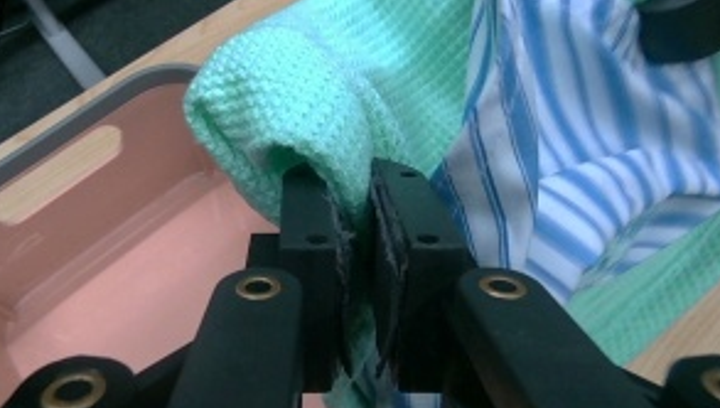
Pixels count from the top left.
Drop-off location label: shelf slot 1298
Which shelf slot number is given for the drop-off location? Slot 1298
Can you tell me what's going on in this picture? A black gripper is pinching a mint green textured cloth beside a blue and white striped cloth and a pink bin on a wooden surface.
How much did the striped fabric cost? The photo can't tell me its price.
Where along the depth axis is the pink bin at (35, 276), counting from the camera? 0.310 m
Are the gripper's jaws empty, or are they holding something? They are holding some fabric.
